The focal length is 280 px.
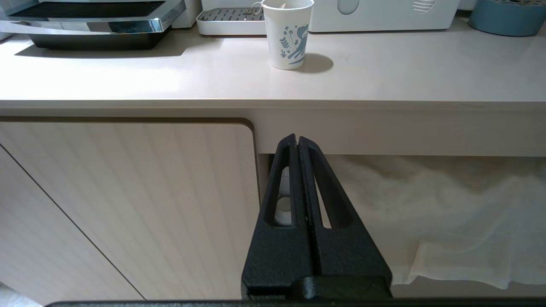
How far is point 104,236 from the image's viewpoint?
24.23 inches

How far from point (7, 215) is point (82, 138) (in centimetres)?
34.9

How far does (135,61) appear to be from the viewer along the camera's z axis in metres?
0.463

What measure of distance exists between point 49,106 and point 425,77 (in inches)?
21.32

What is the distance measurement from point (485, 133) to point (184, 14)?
0.561 m

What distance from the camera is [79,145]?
1.411ft

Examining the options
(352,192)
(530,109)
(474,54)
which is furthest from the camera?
(352,192)

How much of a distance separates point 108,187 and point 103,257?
31.1 cm

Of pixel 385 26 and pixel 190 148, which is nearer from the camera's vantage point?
pixel 190 148

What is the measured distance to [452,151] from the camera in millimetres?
421

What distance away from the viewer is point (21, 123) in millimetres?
406

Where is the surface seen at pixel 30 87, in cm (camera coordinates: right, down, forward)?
(-36.2, -10.1, 40.6)

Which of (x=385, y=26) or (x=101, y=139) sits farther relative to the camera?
(x=385, y=26)

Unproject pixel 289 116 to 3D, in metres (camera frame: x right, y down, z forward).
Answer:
(0.021, -0.055, 0.385)

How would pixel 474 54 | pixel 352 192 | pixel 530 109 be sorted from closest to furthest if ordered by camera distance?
pixel 530 109
pixel 474 54
pixel 352 192

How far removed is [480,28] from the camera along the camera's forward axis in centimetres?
53.3

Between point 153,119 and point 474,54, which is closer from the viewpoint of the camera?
point 153,119

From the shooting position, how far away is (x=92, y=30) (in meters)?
0.445

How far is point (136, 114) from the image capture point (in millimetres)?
391

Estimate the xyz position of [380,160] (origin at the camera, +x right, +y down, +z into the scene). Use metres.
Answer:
(0.264, 0.011, 0.687)

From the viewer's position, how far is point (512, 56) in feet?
1.479

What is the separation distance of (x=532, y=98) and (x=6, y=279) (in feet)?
4.241

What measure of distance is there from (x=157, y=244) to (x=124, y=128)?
1.110ft
